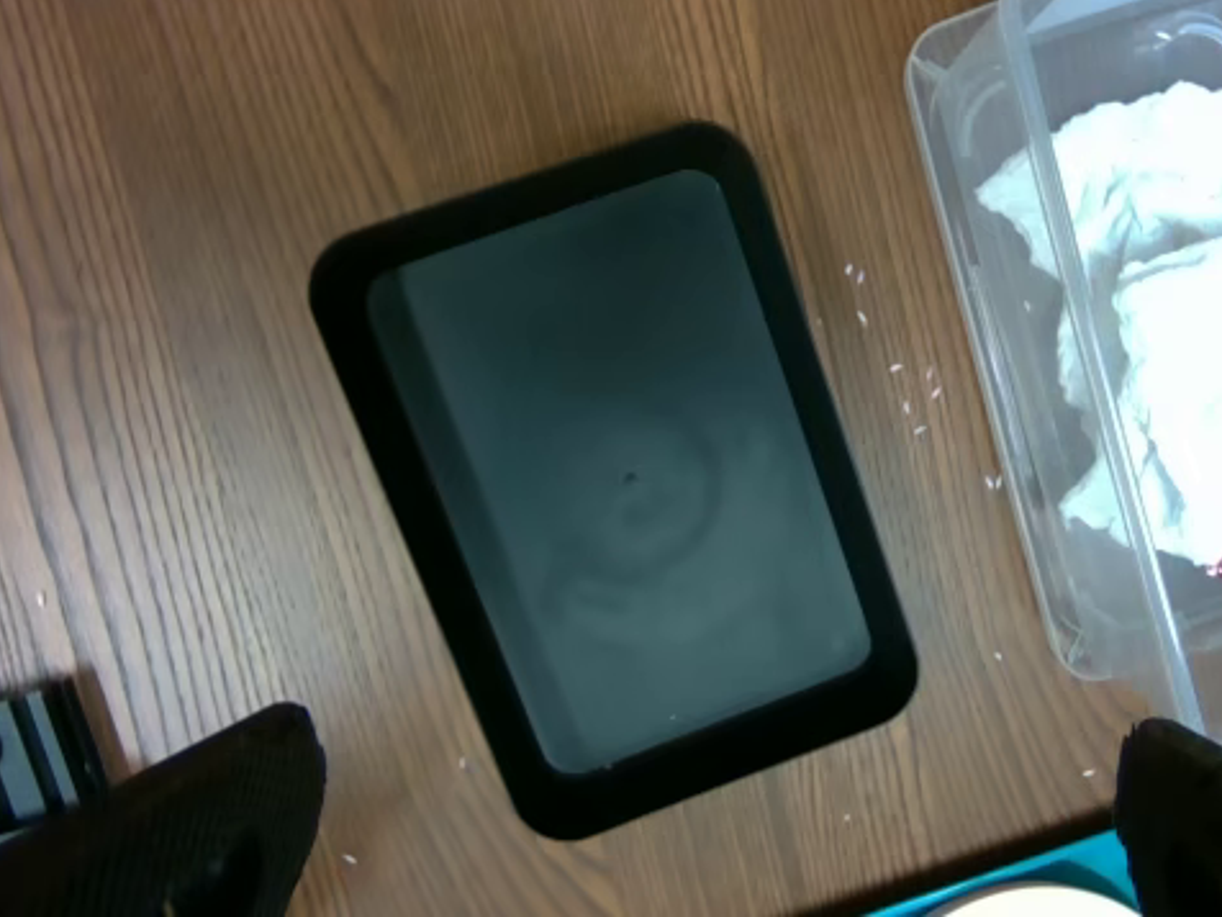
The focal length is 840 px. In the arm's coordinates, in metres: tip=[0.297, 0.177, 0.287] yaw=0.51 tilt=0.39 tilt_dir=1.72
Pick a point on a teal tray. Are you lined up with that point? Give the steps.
Teal tray: pixel (1084, 864)
Going straight down, the gripper lands at: (631, 471)
Error right in the picture ≈ 0.232 m
Error up in the picture ≈ -0.204 m
Picture right, in the arm's axes = (cos(yaw), sin(yaw)) = (cos(0.51), sin(0.51)) = (0.873, 0.488)
Picture up, in the arm's axes = (-sin(yaw), cos(yaw)) = (-0.488, 0.873)
Move = error right · picture right + error up · picture up = 0.232 · (0.873, 0.488) + (-0.204) · (-0.488, 0.873) = (0.302, -0.065) m
Goal = tip + move = (0.297, 0.177) + (0.302, -0.065) = (0.599, 0.112) m
Distance to move = √(0.302² + (-0.065)²) = 0.309 m
Lined up (within 0.02 m)? 0.309 ≥ 0.02, so no
